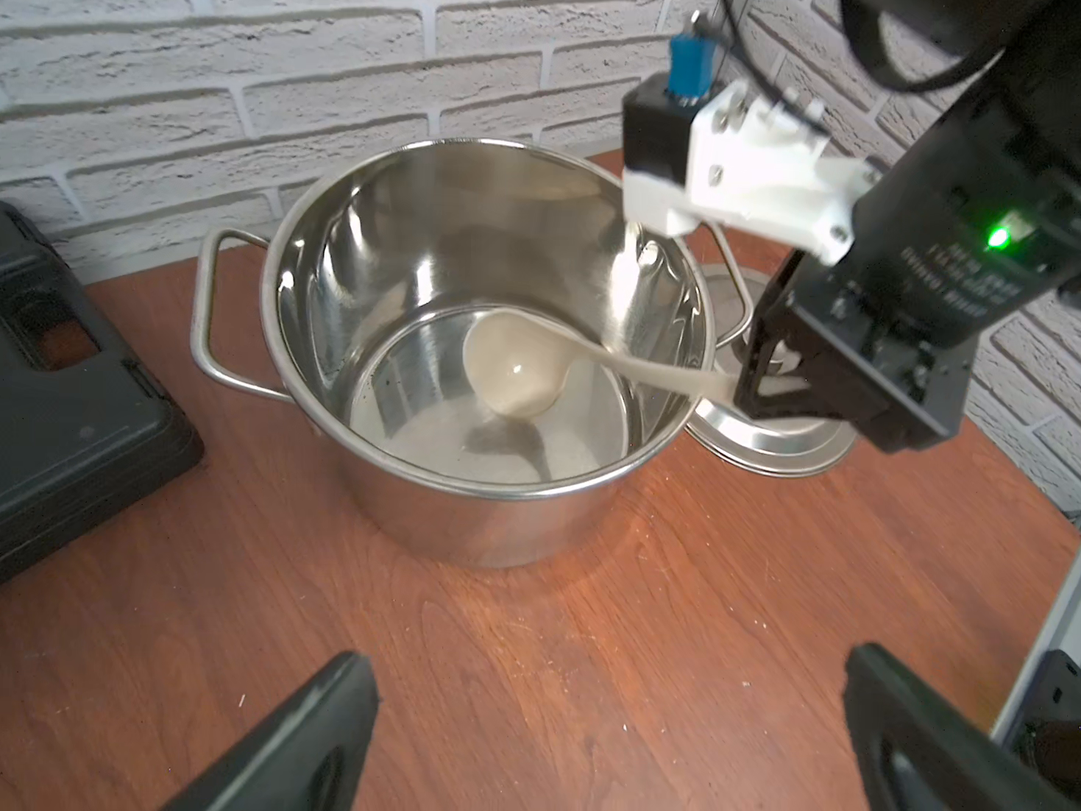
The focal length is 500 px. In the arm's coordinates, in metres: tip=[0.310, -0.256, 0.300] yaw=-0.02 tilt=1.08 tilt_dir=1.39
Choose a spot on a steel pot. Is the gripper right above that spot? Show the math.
Steel pot: pixel (444, 229)
Spot straight below the gripper: (493, 713)
Offset right in the picture ~ -0.084 m
Offset up in the picture ~ 0.308 m
Picture right, in the arm's axes = (cos(yaw), sin(yaw)) = (cos(-0.02), sin(-0.02)) = (1.000, -0.020)
Picture up, in the arm's axes = (-sin(yaw), cos(yaw)) = (0.020, 1.000)
Move = offset right * picture right + offset up * picture up = -0.084 * (1.000, -0.020) + 0.308 * (0.020, 1.000) = (-0.078, 0.310) m
New position = tip + move = (0.310, -0.256) + (-0.078, 0.310) = (0.232, 0.054) m
Distance to move = sqrt((-0.078)**2 + 0.310**2) = 0.320 m
Lined up (within 0.02 m)? 0.320 >= 0.02, so no
